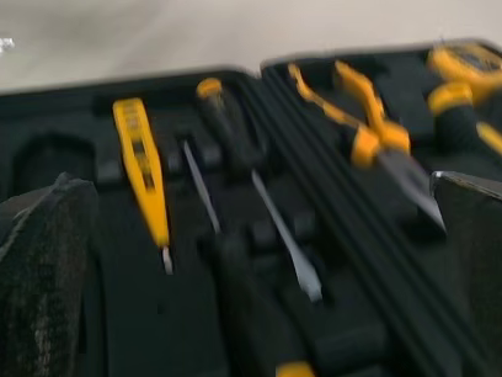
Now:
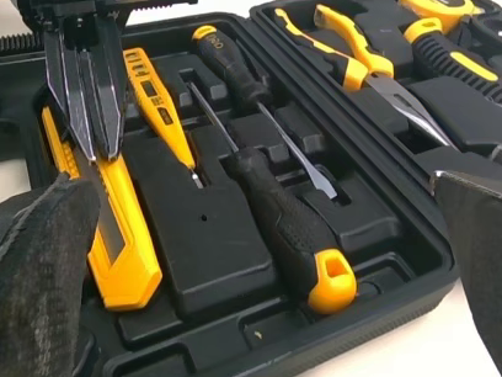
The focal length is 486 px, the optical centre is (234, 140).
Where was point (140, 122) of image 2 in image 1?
[121, 184]
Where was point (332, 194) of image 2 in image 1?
[315, 290]
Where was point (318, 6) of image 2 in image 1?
[336, 64]
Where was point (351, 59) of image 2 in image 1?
[362, 128]
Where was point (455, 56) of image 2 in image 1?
[482, 128]
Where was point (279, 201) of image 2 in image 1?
[250, 297]
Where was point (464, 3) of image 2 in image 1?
[500, 68]
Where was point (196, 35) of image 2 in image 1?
[199, 88]
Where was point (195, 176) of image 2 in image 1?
[166, 257]
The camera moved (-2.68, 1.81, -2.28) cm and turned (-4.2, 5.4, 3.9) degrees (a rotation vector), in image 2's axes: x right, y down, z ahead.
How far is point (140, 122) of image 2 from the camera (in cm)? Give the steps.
Match in image 1: (121, 184)
Lens distortion: small
Without the rotation = (121, 184) rotated by (4.2, -5.4, -3.9) degrees = (74, 158)
Parallax in x = 74 − 140 = -66 px
Pixels from centre = 74 − 234 = -160 px
Depth = (focal length × move right − pixels from centre × move ahead) / parallax = (486 × (-2.68) − (-160) × (-2.28)) / (-66) = (-1302.48 − 364.8) / (-66) = -1667.28 / (-66) = 25.3 cm
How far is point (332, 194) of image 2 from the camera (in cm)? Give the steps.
Match in image 1: (315, 290)
Lens distortion: small
Without the rotation = (315, 290) rotated by (4.2, -5.4, -3.9) degrees = (276, 246)
Parallax in x = 276 − 332 = -56 px
Pixels from centre = 276 − 234 = 42 px
Depth = (focal length × move right − pixels from centre × move ahead) / parallax = (486 × (-2.68) − 42 × (-2.28)) / (-56) = (-1302.48 − (-95.76)) / (-56) = -1206.72 / (-56) = 21.5 cm
